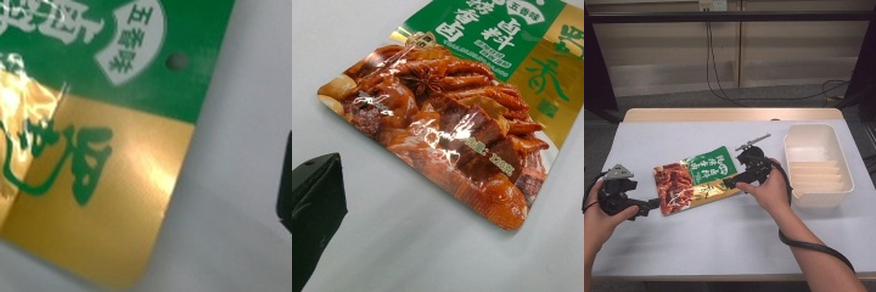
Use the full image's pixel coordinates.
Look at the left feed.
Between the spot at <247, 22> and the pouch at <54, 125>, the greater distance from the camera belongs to the spot at <247, 22>.
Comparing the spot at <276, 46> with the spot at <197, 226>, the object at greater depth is the spot at <276, 46>.
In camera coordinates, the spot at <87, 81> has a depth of 15 centimeters.
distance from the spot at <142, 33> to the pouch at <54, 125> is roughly 5 centimeters
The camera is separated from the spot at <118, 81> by 15 centimeters.
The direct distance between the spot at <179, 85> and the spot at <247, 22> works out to 5 centimeters.
